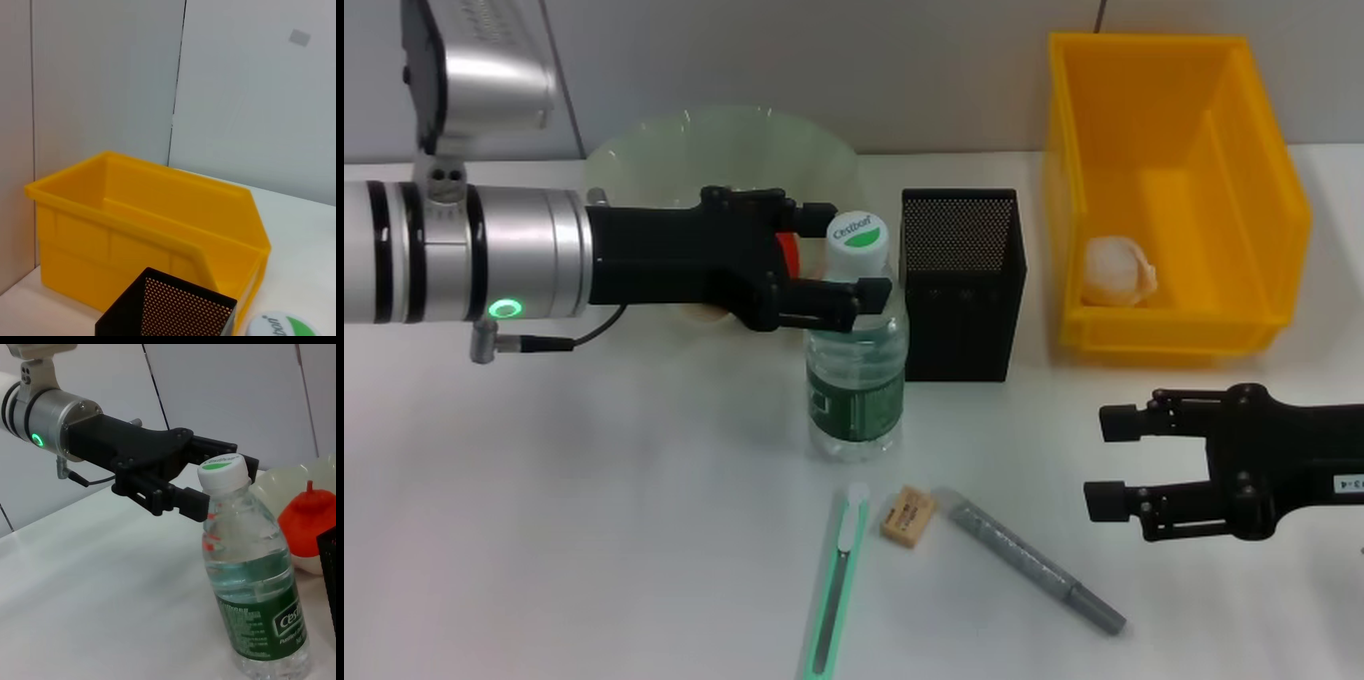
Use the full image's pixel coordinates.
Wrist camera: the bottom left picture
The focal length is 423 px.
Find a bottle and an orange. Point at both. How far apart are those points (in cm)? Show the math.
Bottle: pixel (255, 585), depth ≈ 29.7 cm
Orange: pixel (308, 520), depth ≈ 42.1 cm
Offset in the image plane ≈ 10.2 cm
Depth offset = 42.1 − 29.7 = 12.4 cm
Total distance = √(offset in the image plane² + depth offset²) = √(10.2² + 12.4²) = 16.1 cm
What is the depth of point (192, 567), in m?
0.521
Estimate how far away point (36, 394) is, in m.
0.389
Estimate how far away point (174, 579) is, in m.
0.508
